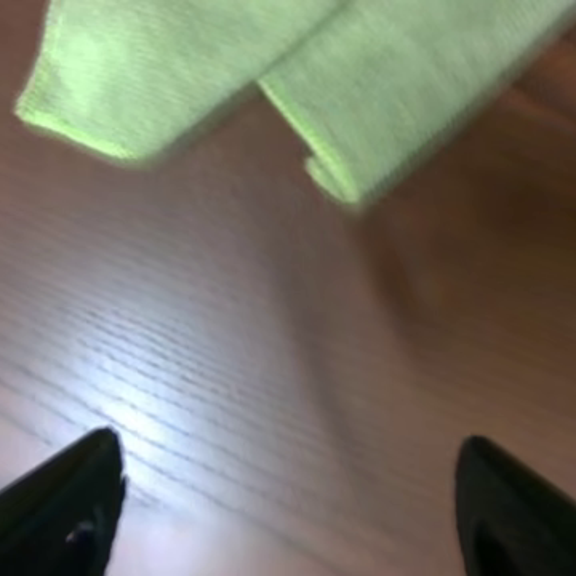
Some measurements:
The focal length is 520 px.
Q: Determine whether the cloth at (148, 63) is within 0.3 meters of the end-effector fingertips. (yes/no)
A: Yes.
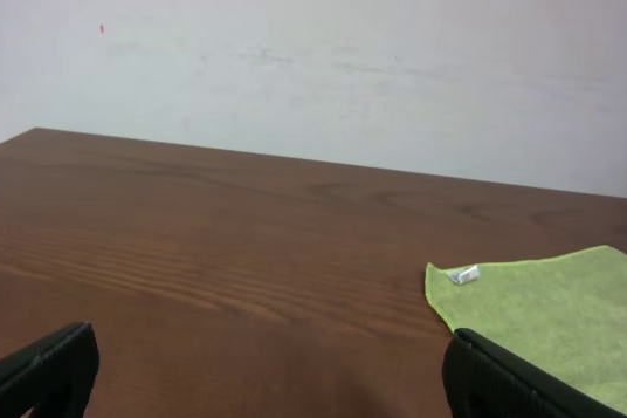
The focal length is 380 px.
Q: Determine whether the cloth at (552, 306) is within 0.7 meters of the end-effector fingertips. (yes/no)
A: Yes.
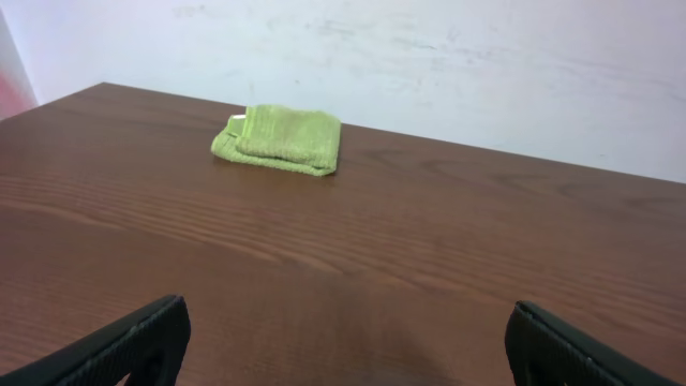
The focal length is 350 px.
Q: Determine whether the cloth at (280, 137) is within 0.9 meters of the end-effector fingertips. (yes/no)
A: Yes.
